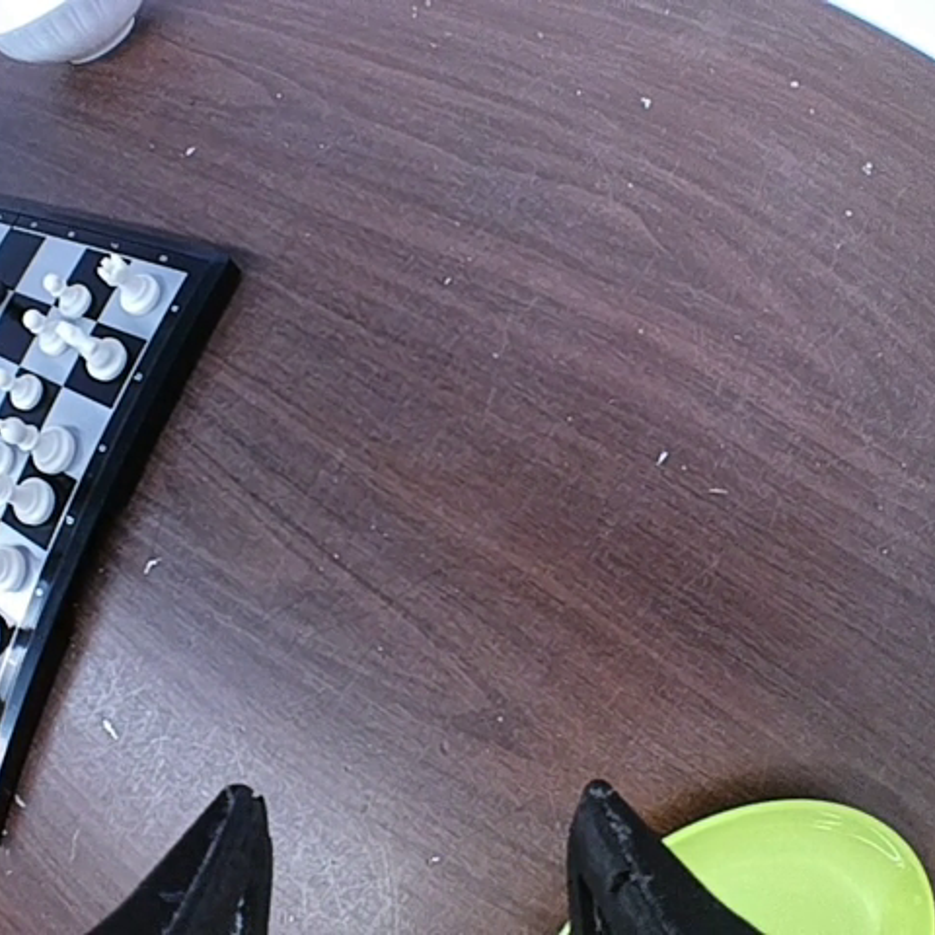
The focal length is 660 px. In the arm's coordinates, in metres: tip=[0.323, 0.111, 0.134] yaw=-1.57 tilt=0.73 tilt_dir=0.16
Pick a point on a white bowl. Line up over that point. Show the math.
White bowl: at (34, 30)
Where the gripper would land: (469, 735)
Gap right in the image ≈ -0.219 m
Gap up in the image ≈ 0.348 m
Image right, in the arm's axes = (cos(yaw), sin(yaw)) = (cos(-1.57), sin(-1.57)) = (0.001, -1.000)
Image up, in the arm's axes = (-sin(yaw), cos(yaw)) = (1.000, 0.001)
Move = gap right · image right + gap up · image up = -0.219 · (0.001, -1.000) + 0.348 · (1.000, 0.001) = (0.348, 0.219) m
New position = tip + move = (0.323, 0.111) + (0.348, 0.219) = (0.671, 0.330) m
Length of the move = √(0.348² + 0.219²) = 0.411 m
Lined up to begin with (within 0.02 m)? 0.411 ≥ 0.02, so no
